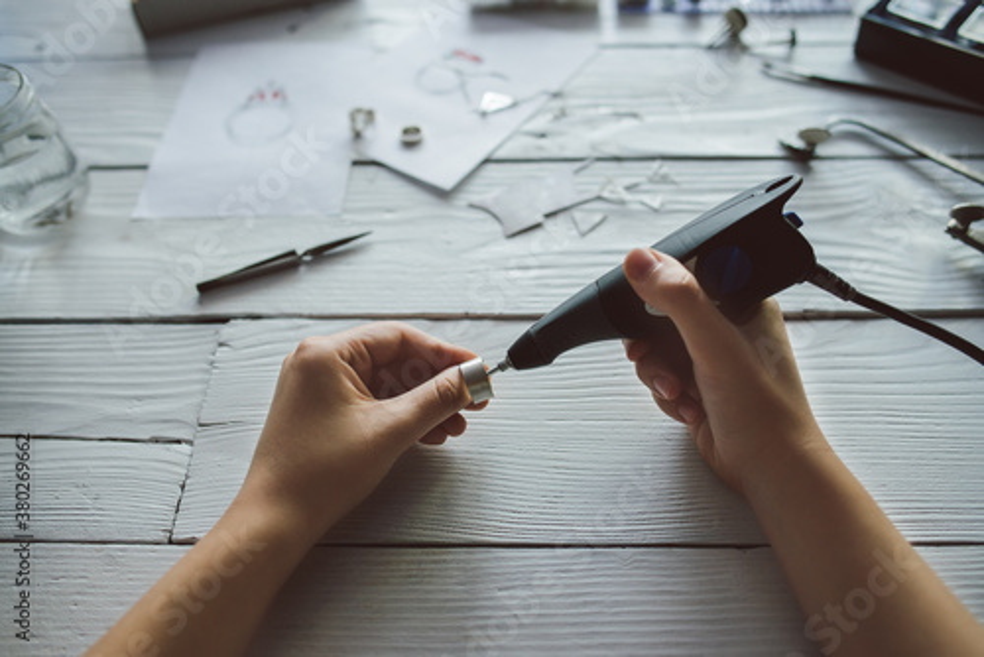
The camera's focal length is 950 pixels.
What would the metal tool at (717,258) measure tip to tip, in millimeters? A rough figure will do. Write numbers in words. one hundred eighty-three millimetres
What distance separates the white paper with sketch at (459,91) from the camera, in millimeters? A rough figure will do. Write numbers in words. seven hundred twenty-two millimetres
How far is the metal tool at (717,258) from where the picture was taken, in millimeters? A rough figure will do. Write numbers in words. four hundred ninety-seven millimetres
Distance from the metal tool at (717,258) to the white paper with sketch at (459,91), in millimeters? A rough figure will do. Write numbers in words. three hundred three millimetres
